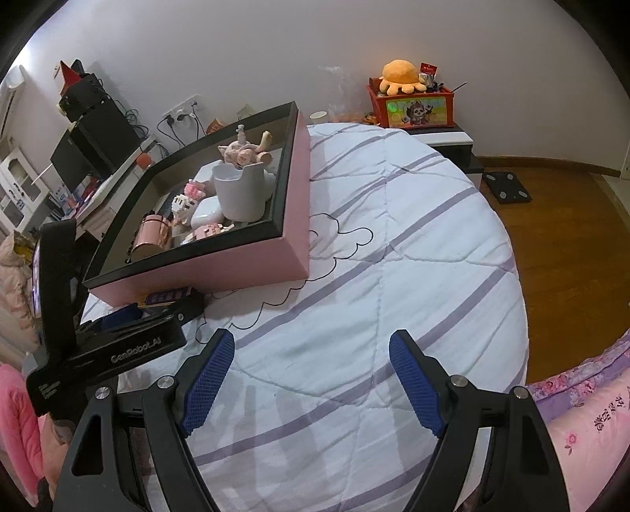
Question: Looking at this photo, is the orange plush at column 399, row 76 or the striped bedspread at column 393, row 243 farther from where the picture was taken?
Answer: orange plush

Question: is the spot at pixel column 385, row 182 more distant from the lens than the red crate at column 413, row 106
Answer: no

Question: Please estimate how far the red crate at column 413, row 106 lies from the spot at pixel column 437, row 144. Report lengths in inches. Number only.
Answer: 7.1

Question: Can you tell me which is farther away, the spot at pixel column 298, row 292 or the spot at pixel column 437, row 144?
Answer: spot at pixel column 437, row 144

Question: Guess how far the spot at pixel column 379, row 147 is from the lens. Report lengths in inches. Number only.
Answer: 9.3

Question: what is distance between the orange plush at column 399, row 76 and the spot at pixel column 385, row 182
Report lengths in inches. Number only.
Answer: 32.6

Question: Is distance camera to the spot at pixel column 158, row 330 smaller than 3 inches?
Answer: no

